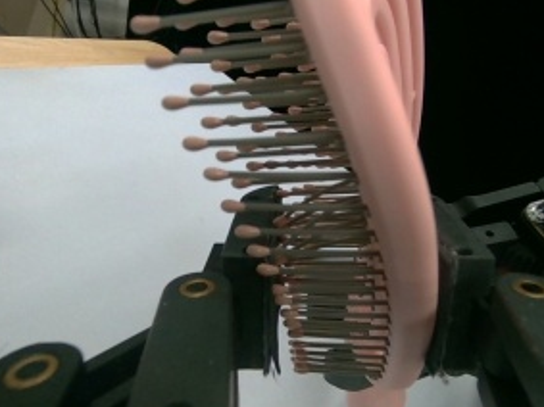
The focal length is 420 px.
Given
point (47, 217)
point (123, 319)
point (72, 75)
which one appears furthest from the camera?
point (72, 75)

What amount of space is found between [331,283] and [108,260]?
0.209m

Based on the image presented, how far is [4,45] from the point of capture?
42.8 cm

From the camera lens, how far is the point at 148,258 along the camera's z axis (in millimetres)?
270

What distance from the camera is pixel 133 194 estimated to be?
308mm

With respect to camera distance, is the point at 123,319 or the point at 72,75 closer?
the point at 123,319

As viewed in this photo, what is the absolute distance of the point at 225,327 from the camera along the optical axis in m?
0.065

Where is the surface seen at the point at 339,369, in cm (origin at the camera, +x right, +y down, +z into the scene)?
(1.4, 3.5, 8.8)

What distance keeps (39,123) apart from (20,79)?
6.4 cm

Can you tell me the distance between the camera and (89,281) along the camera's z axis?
24.1 cm

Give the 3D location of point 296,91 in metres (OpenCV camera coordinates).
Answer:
(0.004, -0.020, 0.072)

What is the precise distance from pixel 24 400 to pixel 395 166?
57 millimetres

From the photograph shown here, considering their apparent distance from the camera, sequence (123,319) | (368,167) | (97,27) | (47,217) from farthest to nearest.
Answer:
(97,27) > (47,217) > (123,319) > (368,167)

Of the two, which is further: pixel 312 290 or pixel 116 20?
pixel 116 20

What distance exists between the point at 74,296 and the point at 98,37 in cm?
175.8

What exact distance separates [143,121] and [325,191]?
34.1 cm

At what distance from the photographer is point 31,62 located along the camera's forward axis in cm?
42.2

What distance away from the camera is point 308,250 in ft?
0.262

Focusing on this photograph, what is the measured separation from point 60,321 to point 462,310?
0.205m

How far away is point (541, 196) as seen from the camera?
17.0 centimetres

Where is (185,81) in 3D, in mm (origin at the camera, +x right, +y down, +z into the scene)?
(-98, -139, 480)

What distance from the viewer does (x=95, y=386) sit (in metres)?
0.066
